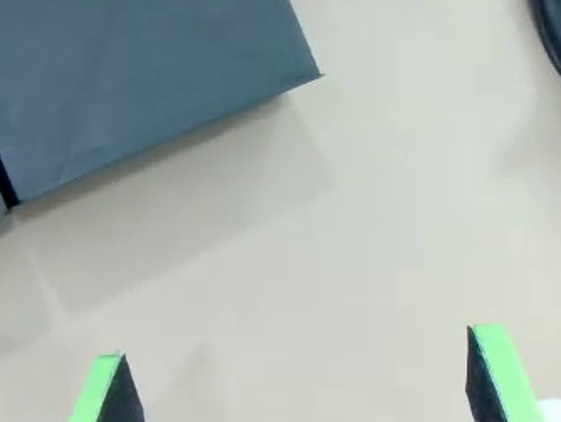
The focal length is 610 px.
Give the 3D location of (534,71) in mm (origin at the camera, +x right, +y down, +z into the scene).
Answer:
(254, -138, 562)

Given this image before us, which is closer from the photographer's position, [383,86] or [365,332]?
[365,332]

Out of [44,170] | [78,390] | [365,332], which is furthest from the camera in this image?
[365,332]

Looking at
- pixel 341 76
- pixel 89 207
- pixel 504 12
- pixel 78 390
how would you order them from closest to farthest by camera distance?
pixel 78 390, pixel 89 207, pixel 341 76, pixel 504 12

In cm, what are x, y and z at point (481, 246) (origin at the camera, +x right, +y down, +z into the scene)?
(16.6, 3.0, 48.5)

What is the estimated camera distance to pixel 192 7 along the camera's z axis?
36.6 centimetres

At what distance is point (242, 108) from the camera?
0.380 meters

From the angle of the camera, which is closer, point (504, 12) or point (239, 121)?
point (239, 121)

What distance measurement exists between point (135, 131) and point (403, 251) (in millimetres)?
225

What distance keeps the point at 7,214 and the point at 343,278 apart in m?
0.238

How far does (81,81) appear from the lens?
0.337 meters

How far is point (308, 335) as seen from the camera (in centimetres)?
41.9

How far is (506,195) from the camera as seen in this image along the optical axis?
1.667 feet

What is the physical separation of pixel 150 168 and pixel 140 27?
0.102 meters

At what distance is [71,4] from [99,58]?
0.038m

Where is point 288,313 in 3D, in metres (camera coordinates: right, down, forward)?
(0.005, 0.071, 0.419)

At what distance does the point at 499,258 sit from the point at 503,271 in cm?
1.2

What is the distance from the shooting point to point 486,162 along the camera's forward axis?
20.05 inches

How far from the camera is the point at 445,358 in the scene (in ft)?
1.473

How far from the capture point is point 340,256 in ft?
1.454

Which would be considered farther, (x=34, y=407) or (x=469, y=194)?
(x=469, y=194)

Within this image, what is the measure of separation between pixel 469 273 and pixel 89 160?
306 mm

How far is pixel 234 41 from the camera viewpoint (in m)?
0.378
